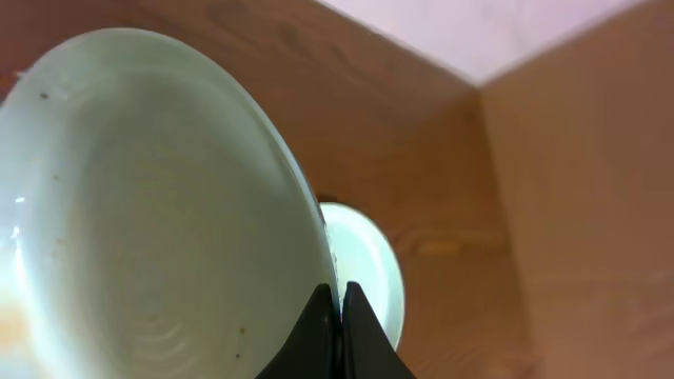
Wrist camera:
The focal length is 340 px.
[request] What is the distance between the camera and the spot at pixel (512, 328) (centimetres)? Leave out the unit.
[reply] 54.5
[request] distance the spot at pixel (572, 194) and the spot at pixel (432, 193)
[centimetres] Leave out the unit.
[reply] 23.8
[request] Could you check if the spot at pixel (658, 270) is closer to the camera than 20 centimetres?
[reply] no
